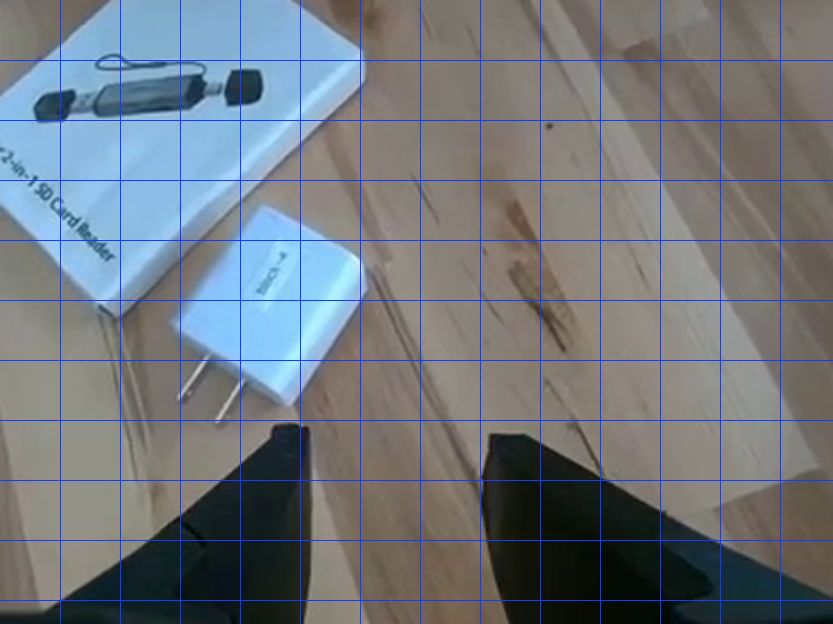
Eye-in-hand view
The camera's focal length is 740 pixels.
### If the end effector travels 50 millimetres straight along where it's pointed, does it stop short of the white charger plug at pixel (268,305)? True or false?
true

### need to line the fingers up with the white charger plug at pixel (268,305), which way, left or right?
left

